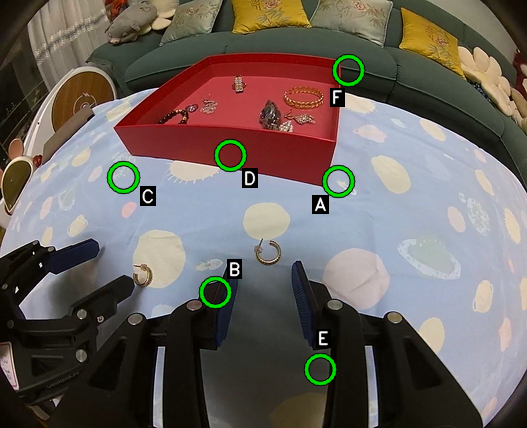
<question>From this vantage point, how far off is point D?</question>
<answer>It's about 170 millimetres away.</answer>
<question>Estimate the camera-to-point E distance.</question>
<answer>About 96 millimetres from the camera.</answer>
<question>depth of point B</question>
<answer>I'd estimate 91 millimetres.</answer>
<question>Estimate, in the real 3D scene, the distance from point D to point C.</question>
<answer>Close to 148 millimetres.</answer>
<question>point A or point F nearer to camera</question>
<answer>Point A is closer.</answer>
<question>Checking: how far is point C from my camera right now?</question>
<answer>It's 201 millimetres away.</answer>
